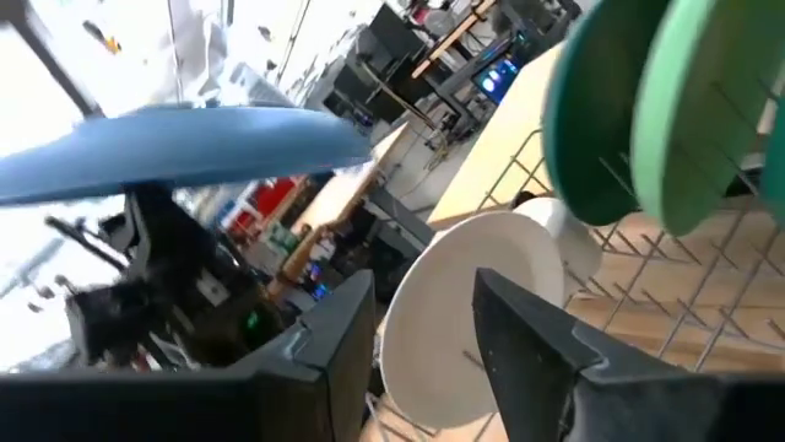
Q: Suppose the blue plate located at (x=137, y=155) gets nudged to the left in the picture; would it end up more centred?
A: no
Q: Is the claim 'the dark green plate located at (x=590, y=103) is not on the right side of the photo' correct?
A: no
